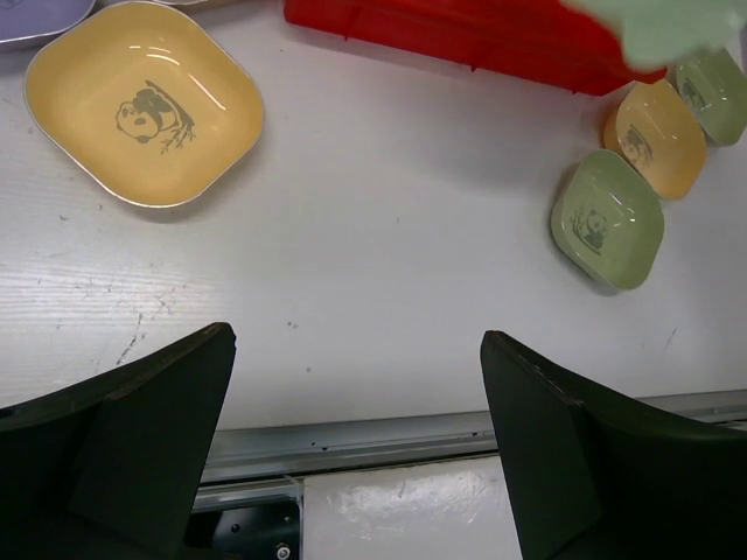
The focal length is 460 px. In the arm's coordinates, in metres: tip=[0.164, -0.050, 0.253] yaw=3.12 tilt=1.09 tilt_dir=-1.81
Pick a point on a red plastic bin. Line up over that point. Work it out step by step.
Red plastic bin: at (532, 40)
Where the gripper would land: (249, 348)
Offset right in the picture ≈ 0.236 m
Offset up in the picture ≈ 0.293 m
Picture right, in the arm's axes = (cos(yaw), sin(yaw)) = (cos(3.12), sin(3.12)) = (-1.000, 0.022)
Picture up, in the arm's axes = (-sin(yaw), cos(yaw)) = (-0.022, -1.000)
Move = offset right * picture right + offset up * picture up = 0.236 * (-1.000, 0.022) + 0.293 * (-0.022, -1.000) = (-0.242, -0.288) m
Target = tip + move = (0.164, -0.050) + (-0.242, -0.288) = (-0.078, -0.338) m
Length of the move = sqrt((-0.242)^2 + (-0.288)^2) = 0.376 m
Lined up before moving (within 0.02 m)? 0.376 >= 0.02, so no
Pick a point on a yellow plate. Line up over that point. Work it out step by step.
Yellow plate: at (133, 92)
Where the gripper would land: (249, 348)
Offset right in the picture ≈ -0.102 m
Offset up in the picture ≈ 0.198 m
Picture right, in the arm's axes = (cos(yaw), sin(yaw)) = (cos(3.12), sin(3.12)) = (-1.000, 0.022)
Picture up, in the arm's axes = (-sin(yaw), cos(yaw)) = (-0.022, -1.000)
Move = offset right * picture right + offset up * picture up = -0.102 * (-1.000, 0.022) + 0.198 * (-0.022, -1.000) = (0.098, -0.200) m
Target = tip + move = (0.164, -0.050) + (0.098, -0.200) = (0.262, -0.250) m
Length of the move = sqrt(0.098^2 + (-0.200)^2) = 0.223 m
Lined up before moving (within 0.02 m)? 0.223 >= 0.02, so no
